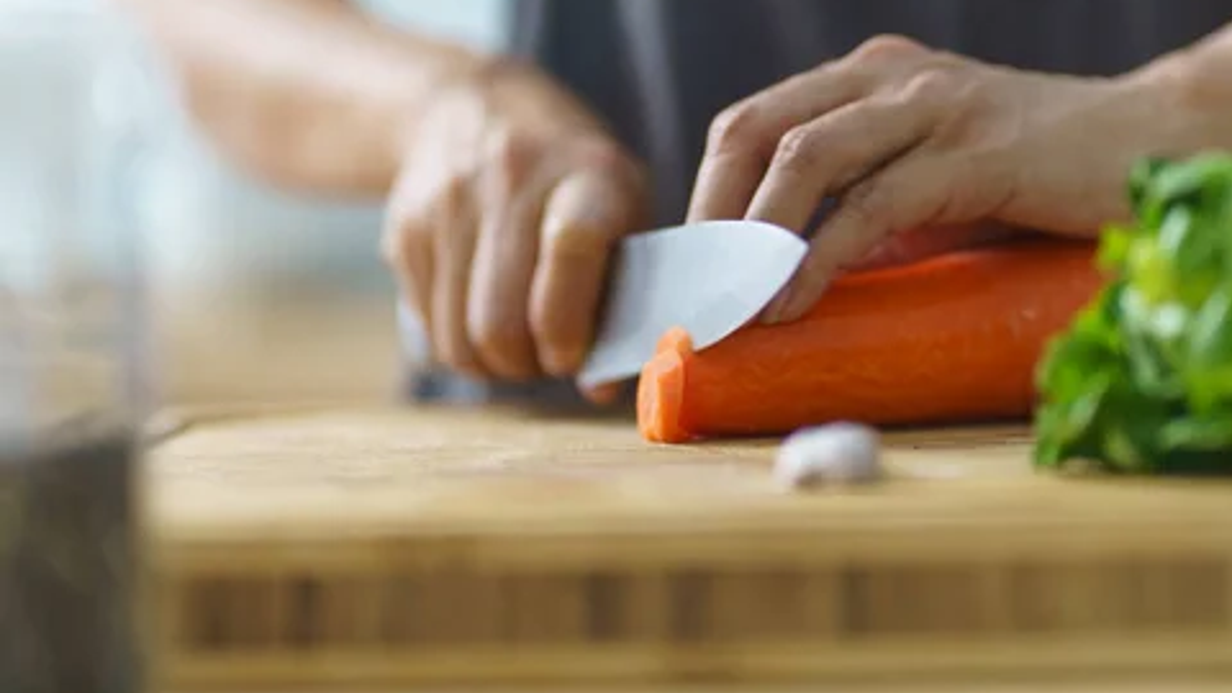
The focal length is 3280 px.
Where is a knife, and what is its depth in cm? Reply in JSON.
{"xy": [673, 293], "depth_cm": 102.1}
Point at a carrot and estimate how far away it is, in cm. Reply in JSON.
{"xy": [879, 350], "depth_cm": 99.8}
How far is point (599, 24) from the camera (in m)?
1.261
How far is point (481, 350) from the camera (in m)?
1.089
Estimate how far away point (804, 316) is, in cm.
100.4
